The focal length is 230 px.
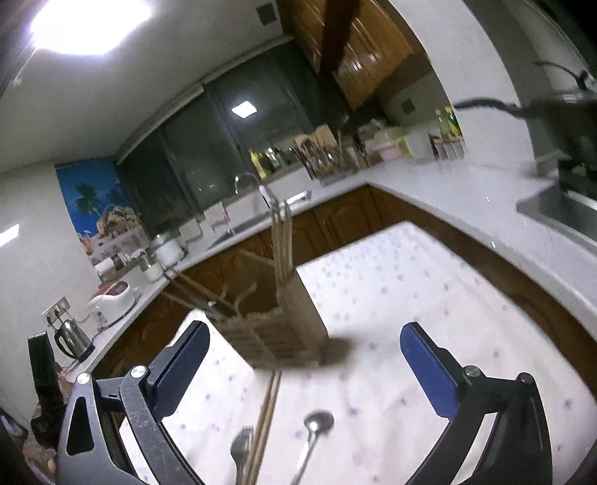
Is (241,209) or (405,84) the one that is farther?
(241,209)

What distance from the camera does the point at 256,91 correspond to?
1.62 m

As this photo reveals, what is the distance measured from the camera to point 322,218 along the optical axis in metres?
1.31

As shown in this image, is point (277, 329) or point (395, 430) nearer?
point (395, 430)

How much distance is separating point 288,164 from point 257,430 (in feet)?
5.92

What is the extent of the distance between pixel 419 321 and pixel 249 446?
291mm

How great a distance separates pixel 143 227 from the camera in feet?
6.69

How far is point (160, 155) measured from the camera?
1.85 meters

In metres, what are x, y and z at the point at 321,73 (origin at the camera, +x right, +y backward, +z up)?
(0.147, -1.420, 1.483)

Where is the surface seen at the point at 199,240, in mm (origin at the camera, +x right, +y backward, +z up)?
(-954, -1963, 149)

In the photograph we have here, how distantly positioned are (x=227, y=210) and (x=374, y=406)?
1.89 metres

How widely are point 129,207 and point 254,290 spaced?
2.44 meters

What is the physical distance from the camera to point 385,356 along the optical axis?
0.27 m

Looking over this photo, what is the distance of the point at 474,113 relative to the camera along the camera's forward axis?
0.46 metres

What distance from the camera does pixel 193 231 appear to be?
6.319 ft

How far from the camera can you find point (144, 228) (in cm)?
205.7

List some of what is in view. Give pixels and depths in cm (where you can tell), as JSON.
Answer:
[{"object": "slatted wooden utensil holder", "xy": [276, 331], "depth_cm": 29.3}, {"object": "metal spoon", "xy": [316, 428], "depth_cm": 21.5}, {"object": "kettle", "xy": [73, 338]}, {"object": "metal fork", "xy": [239, 451]}]

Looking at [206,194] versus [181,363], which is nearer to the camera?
[181,363]
